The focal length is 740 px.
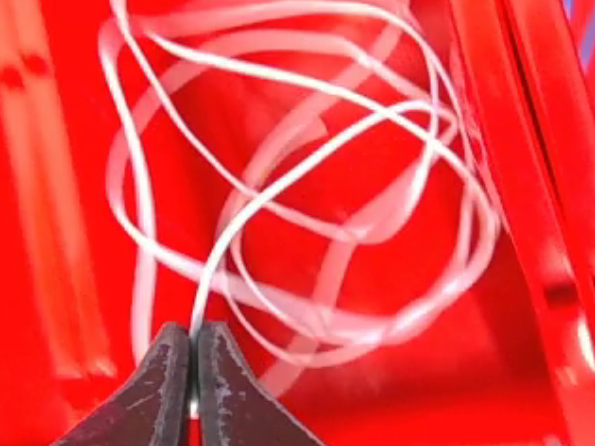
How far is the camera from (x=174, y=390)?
103 millimetres

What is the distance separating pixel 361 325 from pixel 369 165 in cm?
5.2

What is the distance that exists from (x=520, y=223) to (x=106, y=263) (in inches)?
4.11

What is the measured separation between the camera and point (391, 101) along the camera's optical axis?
0.242 meters

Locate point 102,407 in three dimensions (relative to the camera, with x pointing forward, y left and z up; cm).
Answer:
(9.6, 2.6, -2.4)

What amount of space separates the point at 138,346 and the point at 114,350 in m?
0.010

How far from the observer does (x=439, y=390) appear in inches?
9.33

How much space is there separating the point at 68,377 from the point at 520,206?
0.120m

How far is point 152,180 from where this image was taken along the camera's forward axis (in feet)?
0.746

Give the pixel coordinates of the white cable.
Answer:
(295, 178)

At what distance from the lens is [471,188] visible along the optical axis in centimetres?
23.3

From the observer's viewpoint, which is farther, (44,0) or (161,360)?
(44,0)

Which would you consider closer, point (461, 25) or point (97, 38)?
point (461, 25)

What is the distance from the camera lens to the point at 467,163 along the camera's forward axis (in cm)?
23.3

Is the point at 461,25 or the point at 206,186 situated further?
the point at 206,186

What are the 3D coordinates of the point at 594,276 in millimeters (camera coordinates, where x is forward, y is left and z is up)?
(155, -59, -11)

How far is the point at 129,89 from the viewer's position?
0.224 meters

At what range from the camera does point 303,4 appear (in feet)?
0.806
